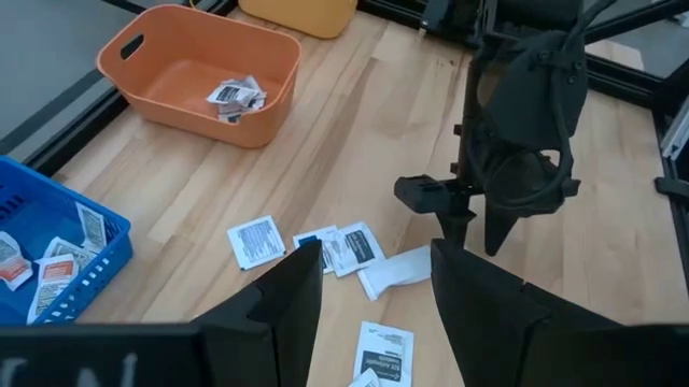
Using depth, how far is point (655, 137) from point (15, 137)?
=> 1.95 m
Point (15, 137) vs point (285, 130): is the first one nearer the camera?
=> no
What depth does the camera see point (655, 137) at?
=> 0.55 m
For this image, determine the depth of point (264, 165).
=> 0.42 m
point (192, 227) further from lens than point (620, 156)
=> no
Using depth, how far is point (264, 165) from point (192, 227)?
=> 0.11 m
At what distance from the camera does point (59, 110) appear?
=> 1.43 m
